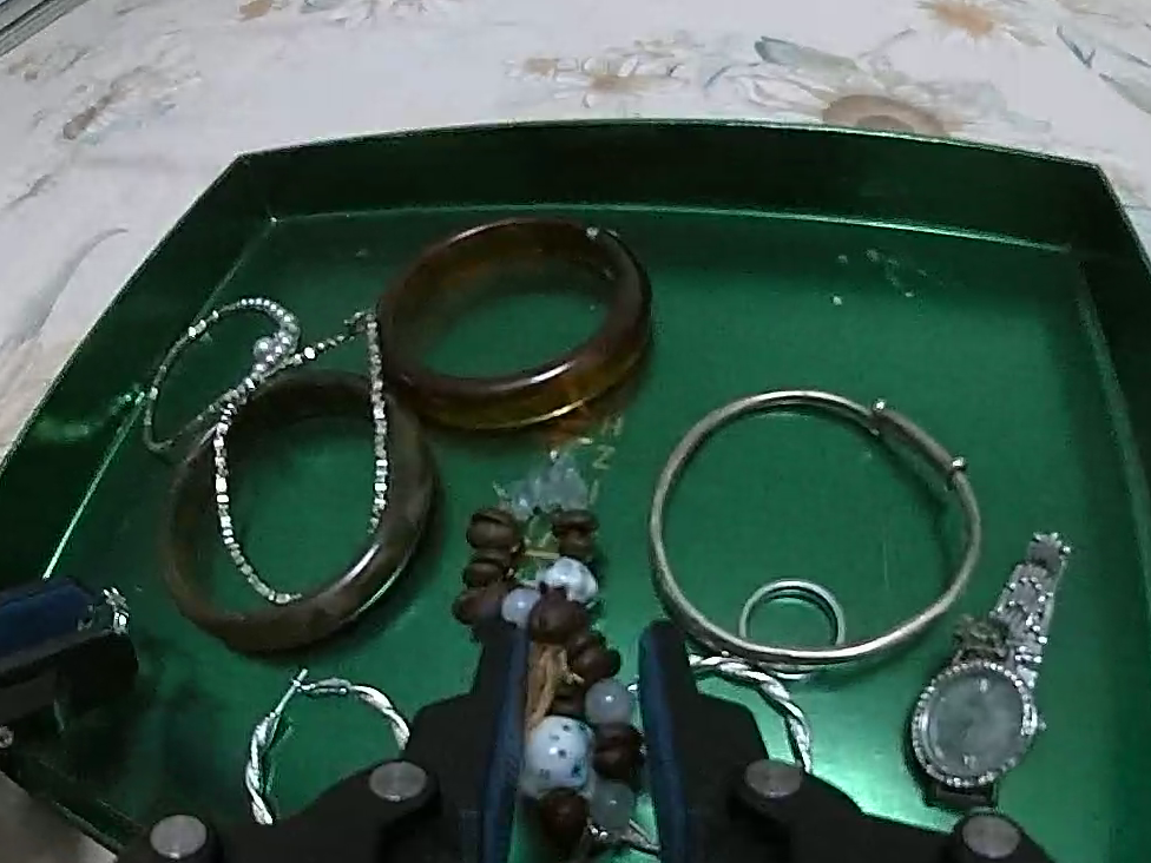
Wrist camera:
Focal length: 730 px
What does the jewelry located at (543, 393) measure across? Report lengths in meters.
0.069 m
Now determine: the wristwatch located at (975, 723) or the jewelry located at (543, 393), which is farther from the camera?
the jewelry
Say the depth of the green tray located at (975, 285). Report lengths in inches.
7.2 in
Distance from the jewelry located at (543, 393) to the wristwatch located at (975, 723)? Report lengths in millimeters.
116 mm
